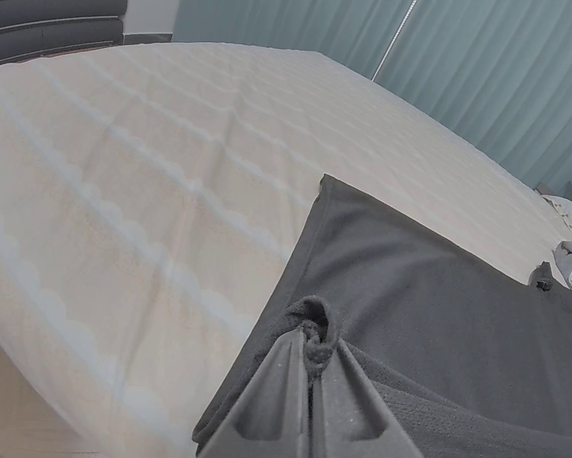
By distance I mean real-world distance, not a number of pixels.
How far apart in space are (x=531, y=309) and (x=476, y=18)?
63.30 inches

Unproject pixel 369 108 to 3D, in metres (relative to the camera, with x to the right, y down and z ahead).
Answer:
(0.245, -0.353, 0.701)

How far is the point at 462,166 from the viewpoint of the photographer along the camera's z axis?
27.03 inches

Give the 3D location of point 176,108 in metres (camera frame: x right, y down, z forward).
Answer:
(-0.149, -0.157, 0.317)

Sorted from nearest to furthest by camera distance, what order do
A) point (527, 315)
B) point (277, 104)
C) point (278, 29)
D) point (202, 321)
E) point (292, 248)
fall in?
1. point (202, 321)
2. point (292, 248)
3. point (527, 315)
4. point (277, 104)
5. point (278, 29)

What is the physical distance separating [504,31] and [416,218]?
5.191ft

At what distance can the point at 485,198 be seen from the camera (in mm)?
563

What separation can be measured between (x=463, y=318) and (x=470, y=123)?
1591mm

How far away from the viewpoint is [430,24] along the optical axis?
1.103 m

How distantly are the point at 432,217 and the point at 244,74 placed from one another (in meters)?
0.465

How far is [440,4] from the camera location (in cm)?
101.5

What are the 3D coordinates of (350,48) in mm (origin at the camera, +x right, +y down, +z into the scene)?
(390, -1123, 1386)

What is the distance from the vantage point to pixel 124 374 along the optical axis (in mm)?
125

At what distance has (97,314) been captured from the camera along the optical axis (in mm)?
138

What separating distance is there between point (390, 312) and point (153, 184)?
0.757ft

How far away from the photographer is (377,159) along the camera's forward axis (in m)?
0.436

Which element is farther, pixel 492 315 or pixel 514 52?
pixel 514 52

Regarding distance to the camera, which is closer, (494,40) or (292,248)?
(292,248)

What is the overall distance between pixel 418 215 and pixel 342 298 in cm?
22.6

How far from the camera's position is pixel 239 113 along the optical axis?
364 millimetres

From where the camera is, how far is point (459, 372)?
0.185m

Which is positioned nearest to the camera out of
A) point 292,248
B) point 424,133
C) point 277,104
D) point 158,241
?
point 158,241
